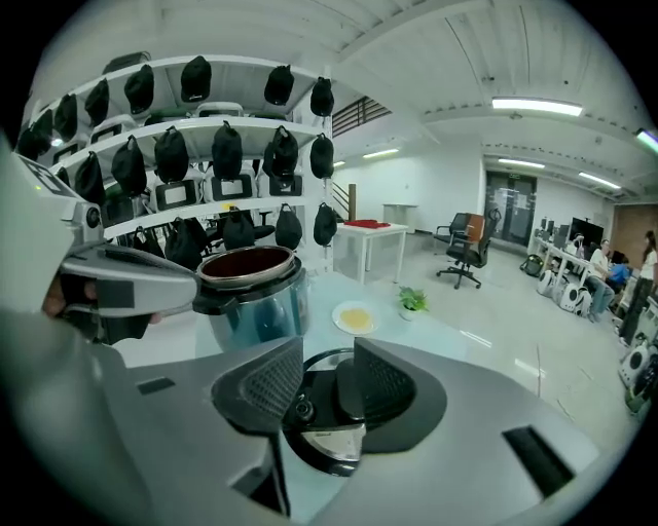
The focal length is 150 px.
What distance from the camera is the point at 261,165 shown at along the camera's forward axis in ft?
3.869

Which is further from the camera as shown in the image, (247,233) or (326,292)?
(247,233)

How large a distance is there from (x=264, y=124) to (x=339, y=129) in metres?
4.611

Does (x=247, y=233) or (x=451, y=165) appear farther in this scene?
(x=451, y=165)

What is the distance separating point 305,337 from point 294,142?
0.827m

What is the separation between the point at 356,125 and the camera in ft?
10.812

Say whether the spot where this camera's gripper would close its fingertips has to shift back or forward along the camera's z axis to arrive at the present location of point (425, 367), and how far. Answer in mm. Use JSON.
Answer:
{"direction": "back", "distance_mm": 49}

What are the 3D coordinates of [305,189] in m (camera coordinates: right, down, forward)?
(-0.146, -0.518, 1.065)

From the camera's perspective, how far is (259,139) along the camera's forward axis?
0.752 m

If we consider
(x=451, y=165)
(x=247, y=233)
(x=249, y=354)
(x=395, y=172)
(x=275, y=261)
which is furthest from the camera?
(x=395, y=172)

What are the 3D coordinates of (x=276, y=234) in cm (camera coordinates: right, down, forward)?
(-27.2, -14.1, 81.8)

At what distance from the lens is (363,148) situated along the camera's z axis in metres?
4.269

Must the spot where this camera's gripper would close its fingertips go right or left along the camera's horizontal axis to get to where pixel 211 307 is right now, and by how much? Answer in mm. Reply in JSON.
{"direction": "left", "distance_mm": 169}

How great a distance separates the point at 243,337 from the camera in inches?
10.27

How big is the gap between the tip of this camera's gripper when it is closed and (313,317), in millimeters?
374

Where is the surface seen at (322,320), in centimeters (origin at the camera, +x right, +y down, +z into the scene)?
(-1.1, 18.0, 45.0)

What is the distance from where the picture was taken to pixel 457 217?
2677 millimetres

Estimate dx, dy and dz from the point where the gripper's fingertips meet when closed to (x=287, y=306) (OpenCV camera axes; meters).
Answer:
(-0.069, 0.038, 0.186)

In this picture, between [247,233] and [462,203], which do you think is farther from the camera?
[462,203]

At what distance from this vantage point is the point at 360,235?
1355mm

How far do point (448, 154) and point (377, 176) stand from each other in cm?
210.3

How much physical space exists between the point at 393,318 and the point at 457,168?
14.320 feet

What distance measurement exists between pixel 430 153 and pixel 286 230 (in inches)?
176.30

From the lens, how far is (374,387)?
0.079 metres

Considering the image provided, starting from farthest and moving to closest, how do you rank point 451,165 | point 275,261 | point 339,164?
1. point 339,164
2. point 451,165
3. point 275,261

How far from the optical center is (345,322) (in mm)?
435

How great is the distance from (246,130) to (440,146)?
4480 mm
